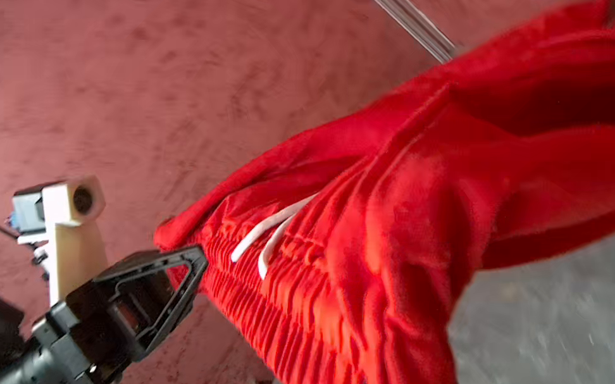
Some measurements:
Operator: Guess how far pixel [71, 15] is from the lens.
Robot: 709 millimeters, roughly.
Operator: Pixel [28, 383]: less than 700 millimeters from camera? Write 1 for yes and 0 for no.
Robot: 1
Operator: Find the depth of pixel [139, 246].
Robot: Somewhere near 802 millimeters.
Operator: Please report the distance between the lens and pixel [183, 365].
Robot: Depth: 859 millimeters.
